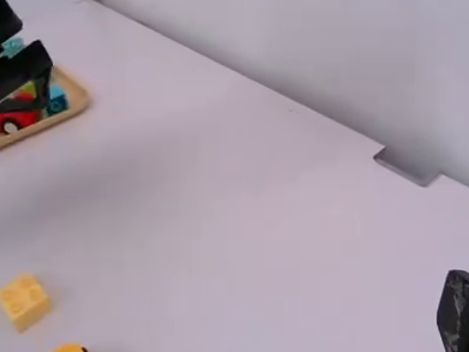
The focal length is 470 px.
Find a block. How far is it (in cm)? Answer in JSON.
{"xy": [23, 298], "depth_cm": 38.1}
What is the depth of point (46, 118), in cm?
60.9
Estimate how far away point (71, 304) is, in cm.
39.3
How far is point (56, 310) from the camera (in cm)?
39.0
